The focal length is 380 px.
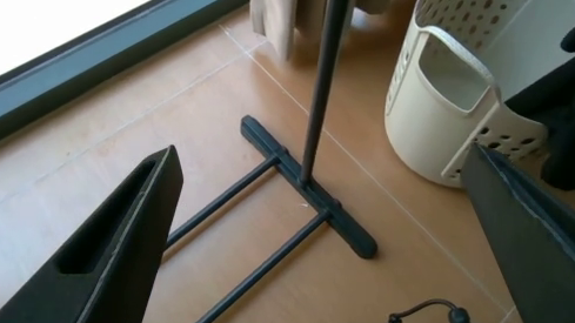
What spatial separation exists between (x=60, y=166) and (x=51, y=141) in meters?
0.069

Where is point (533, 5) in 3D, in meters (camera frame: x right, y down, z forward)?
(0.508, -0.323, 0.784)

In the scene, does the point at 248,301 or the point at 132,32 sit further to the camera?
the point at 132,32

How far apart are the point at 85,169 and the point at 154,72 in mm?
284

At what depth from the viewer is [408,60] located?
64.2cm

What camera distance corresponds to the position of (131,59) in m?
0.925

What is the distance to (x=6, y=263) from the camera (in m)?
0.736

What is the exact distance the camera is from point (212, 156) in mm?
853

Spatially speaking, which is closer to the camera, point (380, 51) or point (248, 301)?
point (248, 301)

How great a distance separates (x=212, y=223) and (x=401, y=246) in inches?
15.45

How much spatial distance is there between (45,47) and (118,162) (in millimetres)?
327

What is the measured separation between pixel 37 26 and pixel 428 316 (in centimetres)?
101.8

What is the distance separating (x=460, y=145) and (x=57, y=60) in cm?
88.1

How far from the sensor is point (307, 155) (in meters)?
0.689

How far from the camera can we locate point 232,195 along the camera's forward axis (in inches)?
31.47

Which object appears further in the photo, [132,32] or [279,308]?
[132,32]

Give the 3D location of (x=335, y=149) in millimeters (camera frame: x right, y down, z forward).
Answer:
(110, -26, 875)

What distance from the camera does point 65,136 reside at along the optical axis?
86.0 cm

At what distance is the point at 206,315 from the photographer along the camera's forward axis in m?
0.694

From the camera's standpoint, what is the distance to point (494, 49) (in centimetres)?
88.0

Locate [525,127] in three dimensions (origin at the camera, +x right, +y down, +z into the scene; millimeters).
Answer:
(347, -50, 550)
